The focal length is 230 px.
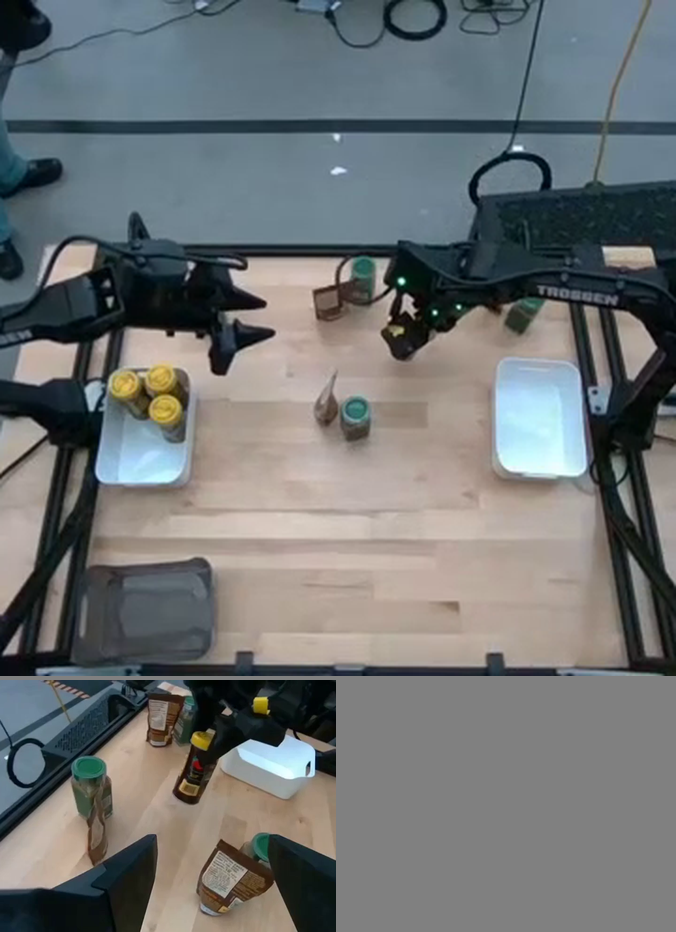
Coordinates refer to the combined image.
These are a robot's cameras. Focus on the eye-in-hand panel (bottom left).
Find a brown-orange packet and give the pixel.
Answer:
(231, 879)

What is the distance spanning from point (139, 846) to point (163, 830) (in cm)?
30.9

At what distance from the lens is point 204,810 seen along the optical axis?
440 mm

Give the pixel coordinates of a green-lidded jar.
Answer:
(262, 848)

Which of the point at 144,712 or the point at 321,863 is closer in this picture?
the point at 321,863

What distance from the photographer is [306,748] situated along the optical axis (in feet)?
1.669

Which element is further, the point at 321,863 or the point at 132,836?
the point at 132,836

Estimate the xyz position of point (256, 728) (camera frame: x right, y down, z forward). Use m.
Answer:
(0.090, -0.080, 0.225)

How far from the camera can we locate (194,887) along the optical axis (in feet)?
1.117

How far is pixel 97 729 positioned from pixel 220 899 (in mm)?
916

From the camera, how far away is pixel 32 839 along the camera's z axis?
35.6 centimetres

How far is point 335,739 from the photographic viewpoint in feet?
3.747

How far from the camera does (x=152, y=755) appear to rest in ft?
1.715

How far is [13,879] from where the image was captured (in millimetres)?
316

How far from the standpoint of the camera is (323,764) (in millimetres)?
581

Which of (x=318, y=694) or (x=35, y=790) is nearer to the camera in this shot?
(x=35, y=790)

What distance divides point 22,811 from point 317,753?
680mm

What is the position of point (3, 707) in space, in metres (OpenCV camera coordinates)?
(-1.310, -0.791, 1.949)

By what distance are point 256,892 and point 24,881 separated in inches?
11.76
